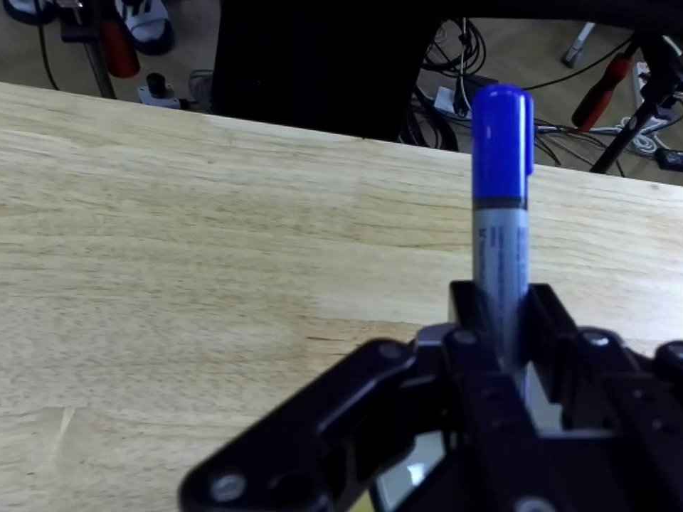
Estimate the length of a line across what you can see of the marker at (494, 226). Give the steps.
Actual size ~ 1.7 cm
Opposite edges: (472, 226), (528, 227)
Size in the image = sqrt((528 - 472)**2 + (227 - 226)**2) = 56 px
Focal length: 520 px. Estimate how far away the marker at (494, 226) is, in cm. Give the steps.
Depth = focal length * actual size / size in the image = 520 * 1.7 / 56 = 15.8 cm
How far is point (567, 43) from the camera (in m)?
1.82
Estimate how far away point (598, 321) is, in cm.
32.0
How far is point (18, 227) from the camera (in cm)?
25.8
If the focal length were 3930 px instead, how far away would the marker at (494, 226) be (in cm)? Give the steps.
Depth = focal length * actual size / size in the image = 3930 * 1.7 / 56 = 119.3 cm
